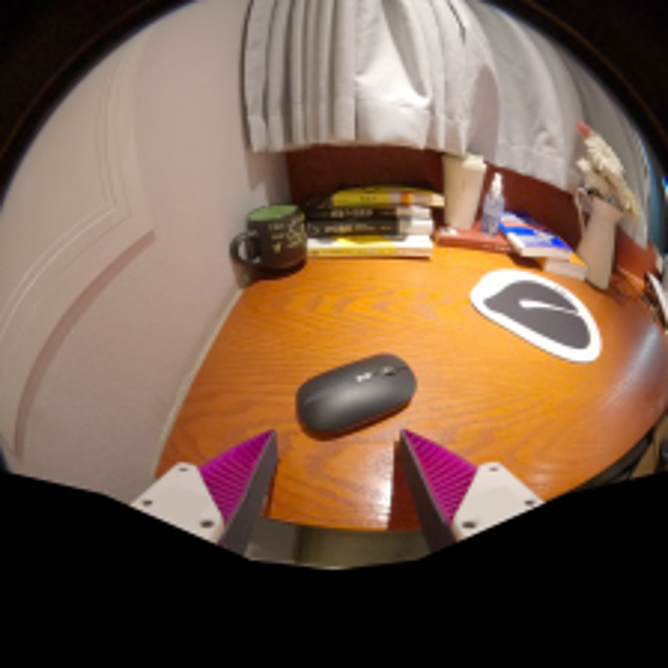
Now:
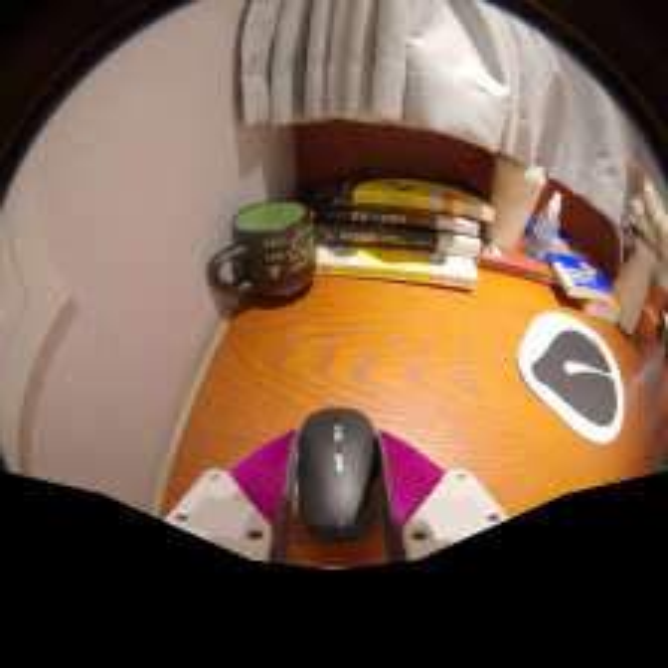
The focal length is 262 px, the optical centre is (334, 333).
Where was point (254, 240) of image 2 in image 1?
[262, 225]
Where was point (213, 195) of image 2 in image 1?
[233, 198]
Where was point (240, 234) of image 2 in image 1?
[252, 223]
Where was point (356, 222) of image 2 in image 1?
[335, 218]
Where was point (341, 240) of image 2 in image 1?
[325, 232]
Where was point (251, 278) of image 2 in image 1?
[261, 255]
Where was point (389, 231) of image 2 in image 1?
[360, 221]
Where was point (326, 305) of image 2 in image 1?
[316, 274]
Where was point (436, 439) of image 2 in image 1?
[400, 343]
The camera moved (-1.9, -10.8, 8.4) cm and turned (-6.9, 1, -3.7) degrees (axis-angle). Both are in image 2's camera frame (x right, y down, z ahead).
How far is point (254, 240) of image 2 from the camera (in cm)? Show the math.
Same point in image 1: (262, 225)
Lens distortion: too large to triangulate
Depth ≈ 22.8 cm
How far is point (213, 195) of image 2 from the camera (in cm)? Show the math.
Same point in image 1: (233, 198)
Lens distortion: too large to triangulate
Depth ≈ 21.1 cm
